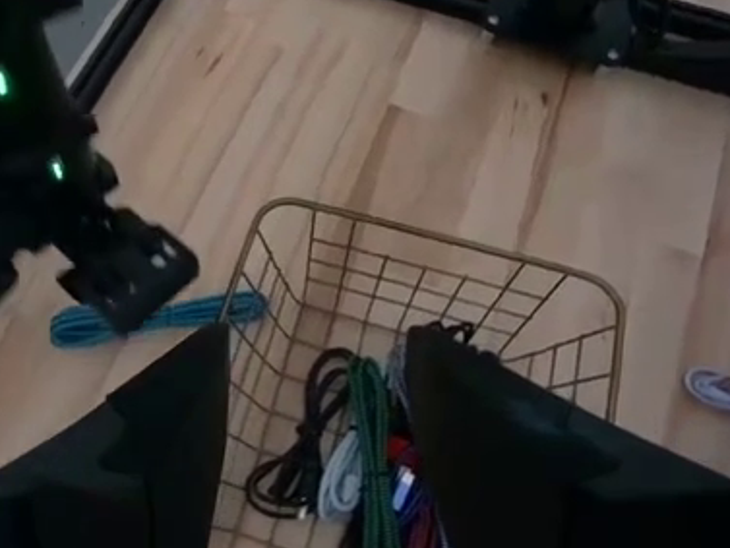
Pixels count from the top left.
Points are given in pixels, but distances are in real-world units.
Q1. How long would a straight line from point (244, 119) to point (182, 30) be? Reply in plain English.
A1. Going straight from point (244, 119) to point (182, 30) covers 12.3 centimetres.

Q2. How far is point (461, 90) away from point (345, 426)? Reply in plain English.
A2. Point (461, 90) and point (345, 426) sit about 31.9 centimetres from each other.

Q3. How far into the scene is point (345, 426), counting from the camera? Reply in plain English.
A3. In this image, the depth of point (345, 426) is roughly 46.0 centimetres.

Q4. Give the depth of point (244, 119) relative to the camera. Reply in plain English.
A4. The estimated depth of point (244, 119) from the camera is 54.9 centimetres.

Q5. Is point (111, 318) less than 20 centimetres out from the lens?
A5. no

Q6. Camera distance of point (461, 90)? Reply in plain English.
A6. Judging by eye, point (461, 90) is 58.0 centimetres from the camera.

